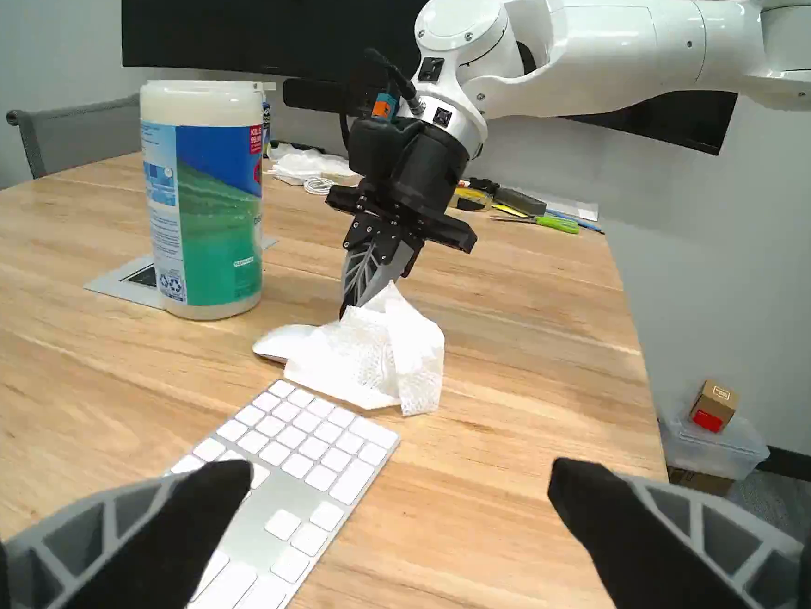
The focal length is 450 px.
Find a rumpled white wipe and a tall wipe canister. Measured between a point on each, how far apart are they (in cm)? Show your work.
Rumpled white wipe: at (380, 357), depth ~ 36.2 cm
Tall wipe canister: at (206, 198), depth ~ 37.7 cm
Difference across the image ~ 20.5 cm
Depth difference = 37.7 - 36.2 = 1.5 cm
Total distance = sqrt(difference across the image**2 + depth difference**2) = sqrt(20.5**2 + 1.5**2) = 20.6 cm
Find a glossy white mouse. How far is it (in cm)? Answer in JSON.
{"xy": [282, 342], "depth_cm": 40.2}
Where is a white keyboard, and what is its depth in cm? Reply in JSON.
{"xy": [304, 448], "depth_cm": 31.0}
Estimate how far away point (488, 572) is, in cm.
25.6
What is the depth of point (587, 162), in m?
1.16
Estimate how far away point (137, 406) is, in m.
0.33
